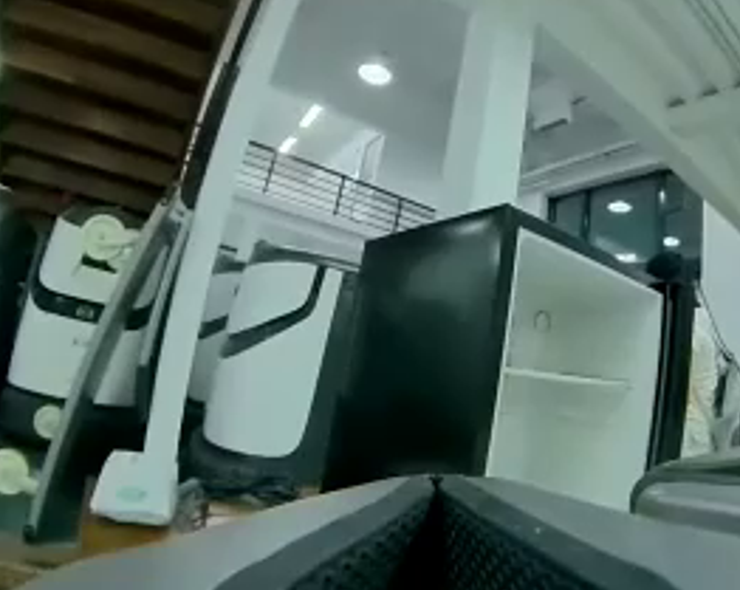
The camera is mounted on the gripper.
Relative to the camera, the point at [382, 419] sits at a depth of 68.4 cm.
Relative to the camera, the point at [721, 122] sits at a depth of 251.9 cm.
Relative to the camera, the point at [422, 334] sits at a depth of 63.1 cm.
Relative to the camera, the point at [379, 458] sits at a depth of 67.4 cm.
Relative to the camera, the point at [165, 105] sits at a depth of 274.7 cm.
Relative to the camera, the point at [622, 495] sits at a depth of 72.6 cm.
